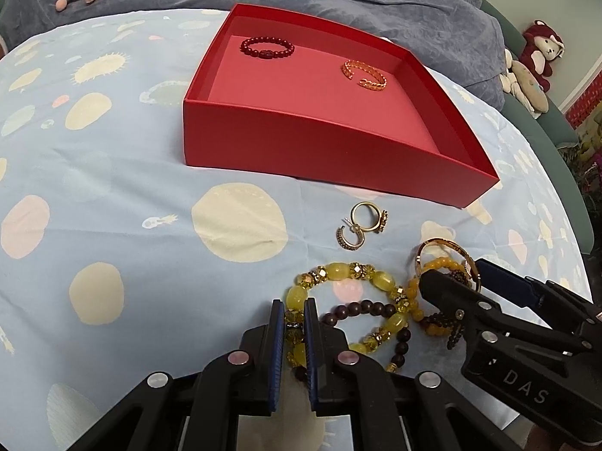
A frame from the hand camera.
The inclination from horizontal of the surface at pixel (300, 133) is 90°.
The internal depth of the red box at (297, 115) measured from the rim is 4.8 cm.
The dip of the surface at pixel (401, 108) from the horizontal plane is 1°.
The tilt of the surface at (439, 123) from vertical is 2°.
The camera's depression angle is 56°.
